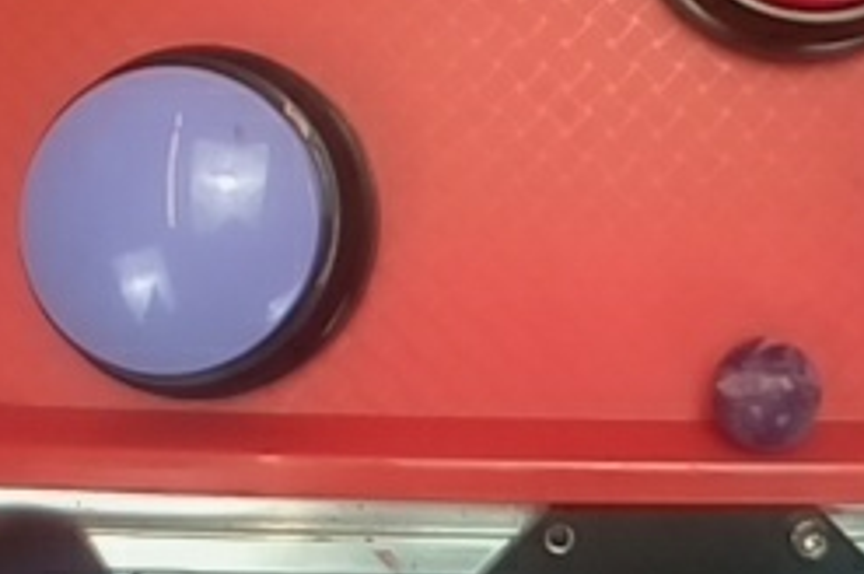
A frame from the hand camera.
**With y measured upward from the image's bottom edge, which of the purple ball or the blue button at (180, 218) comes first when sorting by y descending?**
the blue button

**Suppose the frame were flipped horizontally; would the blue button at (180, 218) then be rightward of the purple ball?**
yes

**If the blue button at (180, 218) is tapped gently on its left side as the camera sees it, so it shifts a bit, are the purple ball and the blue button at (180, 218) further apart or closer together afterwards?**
closer together

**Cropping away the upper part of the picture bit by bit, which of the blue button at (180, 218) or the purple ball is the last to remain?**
the purple ball

